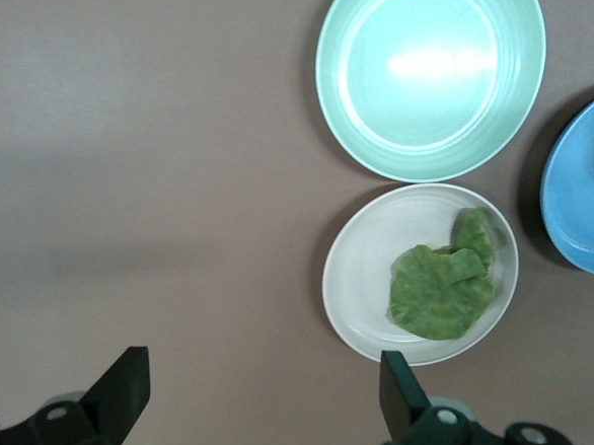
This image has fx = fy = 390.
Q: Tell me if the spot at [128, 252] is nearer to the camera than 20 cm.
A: no
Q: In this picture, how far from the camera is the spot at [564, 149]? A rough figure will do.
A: around 38 cm
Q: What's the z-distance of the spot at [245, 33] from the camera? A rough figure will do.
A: around 34 cm
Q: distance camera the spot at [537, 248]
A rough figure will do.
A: around 42 cm
